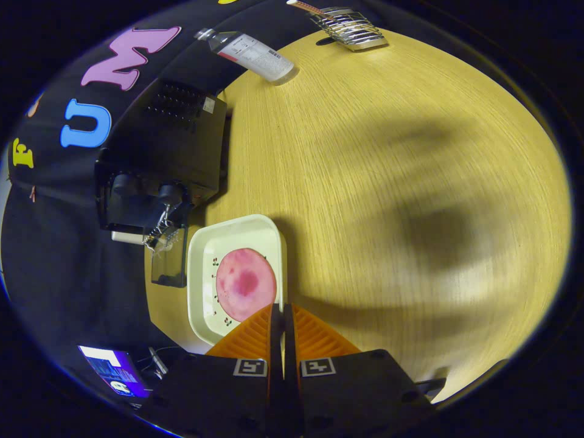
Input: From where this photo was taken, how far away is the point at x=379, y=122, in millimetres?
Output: 152 millimetres, roughly.
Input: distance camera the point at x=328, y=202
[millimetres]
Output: Its depth is about 175 millimetres.
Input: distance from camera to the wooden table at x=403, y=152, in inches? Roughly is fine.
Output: Close to 5 inches.
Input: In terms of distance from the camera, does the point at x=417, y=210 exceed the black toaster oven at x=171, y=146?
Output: no
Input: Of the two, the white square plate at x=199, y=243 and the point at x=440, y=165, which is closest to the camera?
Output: The point at x=440, y=165 is closest.
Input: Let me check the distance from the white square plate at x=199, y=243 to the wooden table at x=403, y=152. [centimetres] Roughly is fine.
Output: Best guess: 25 centimetres.
